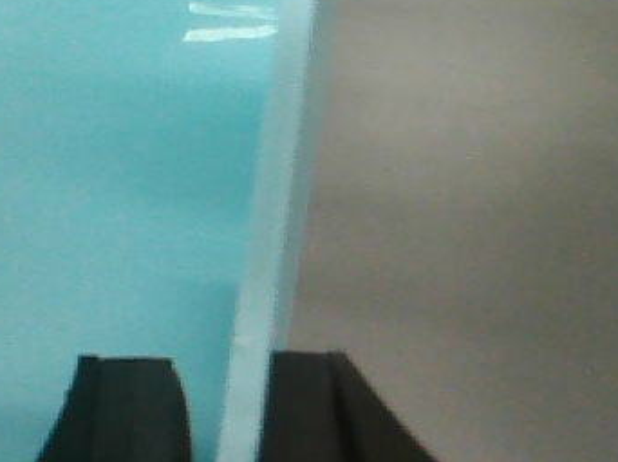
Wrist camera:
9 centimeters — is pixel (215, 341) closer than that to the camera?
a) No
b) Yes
a
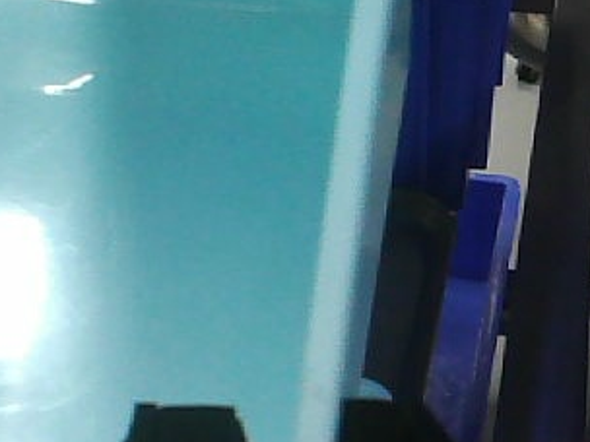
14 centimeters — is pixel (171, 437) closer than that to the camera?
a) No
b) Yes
b
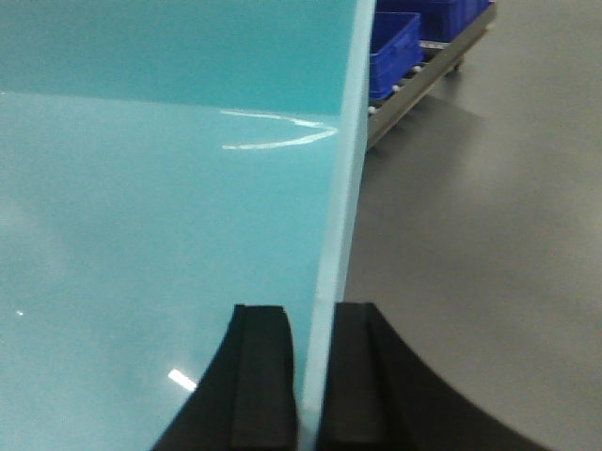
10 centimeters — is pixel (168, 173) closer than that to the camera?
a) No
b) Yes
a
